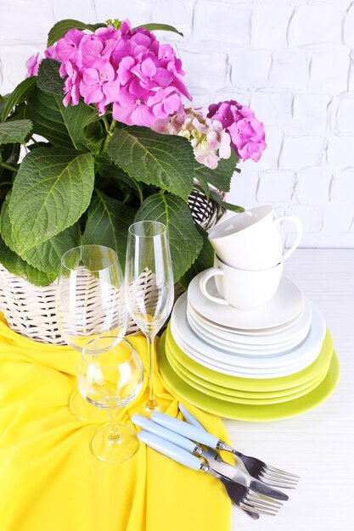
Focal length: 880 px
camera-to-spot at 120,93 distance - 114 cm
camera-to-knife at pixel 210,457 distance - 114 cm
camera-to-green plate at pixel 243,407 distance - 122 cm
camera-to-fork at pixel 229,485 distance - 110 cm
camera-to-white plate at pixel 247,360 distance - 120 cm
camera-to-spot at 99,371 distance - 111 cm
